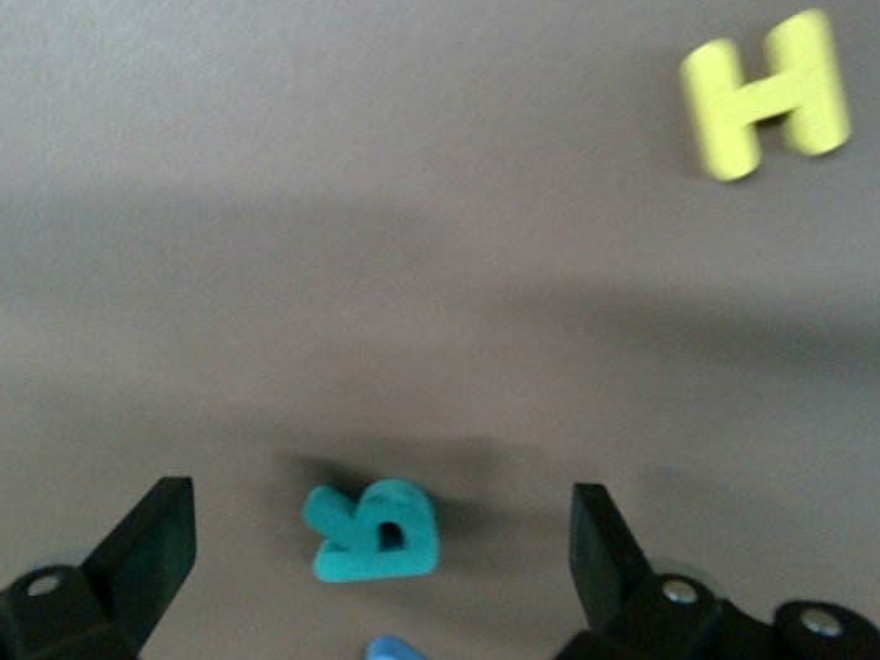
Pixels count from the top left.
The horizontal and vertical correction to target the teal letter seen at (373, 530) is 0.3 cm left and 0.8 cm down.
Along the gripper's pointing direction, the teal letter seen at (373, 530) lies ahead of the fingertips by 0.7 cm.
